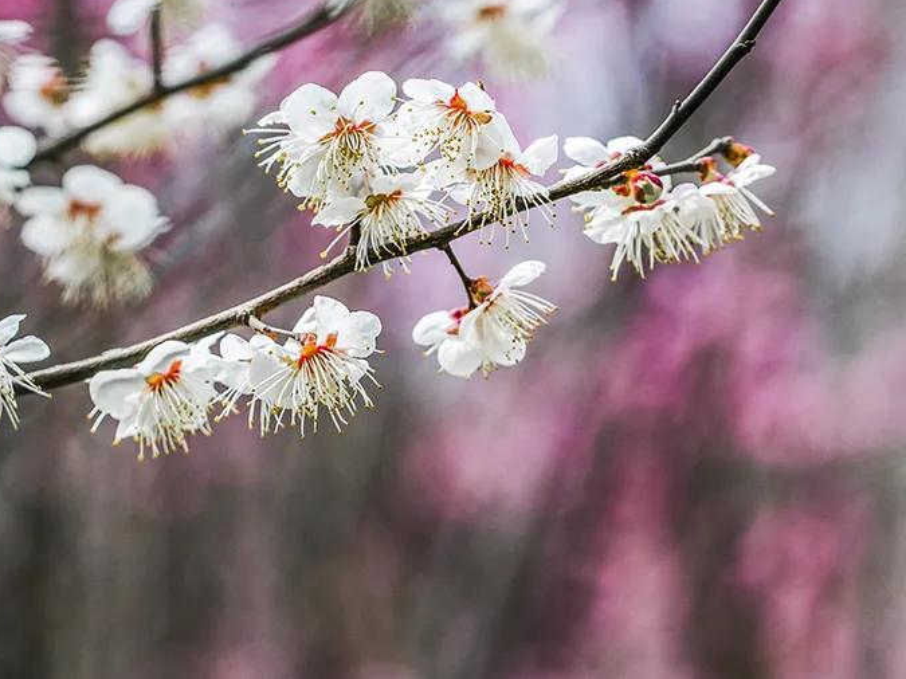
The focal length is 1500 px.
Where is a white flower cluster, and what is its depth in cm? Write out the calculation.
Position in the image: (401, 160)
Opposite edges: (262, 144), (546, 171)
Apparent span = sqrt((546 - 262)^2 + (171 - 144)^2) = 285 px
True span: about 5.0 cm
Distance = focal length * true span / apparent span = 1500 * 5.0 / 285 = 26.3 cm
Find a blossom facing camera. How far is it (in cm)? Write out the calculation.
Position in the image: (333, 138)
Opposite edges: (262, 167), (393, 108)
Apparent span = sqrt((393 - 262)^2 + (167 - 108)^2) = 144 px
True span: about 2.5 cm
Distance = focal length * true span / apparent span = 1500 * 2.5 / 144 = 26.0 cm
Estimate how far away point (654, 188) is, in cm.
26.7
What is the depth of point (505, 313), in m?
0.29
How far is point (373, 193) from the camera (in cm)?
26.4
